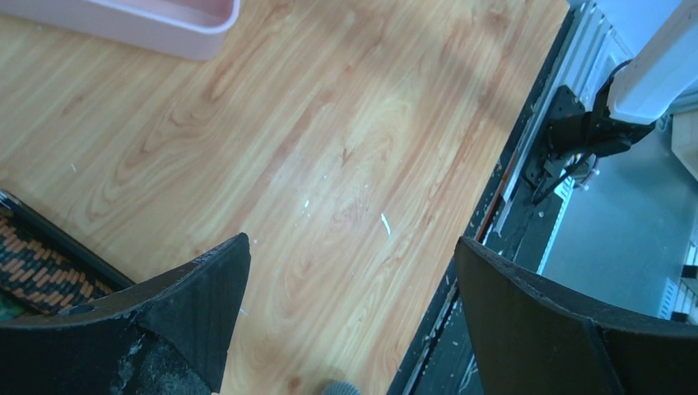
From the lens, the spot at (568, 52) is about 0.632 m away.
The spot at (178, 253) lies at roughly 0.346 m from the camera.
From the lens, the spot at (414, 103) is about 0.478 m away.
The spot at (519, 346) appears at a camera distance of 0.091 m.
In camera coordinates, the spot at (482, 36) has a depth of 0.542 m.
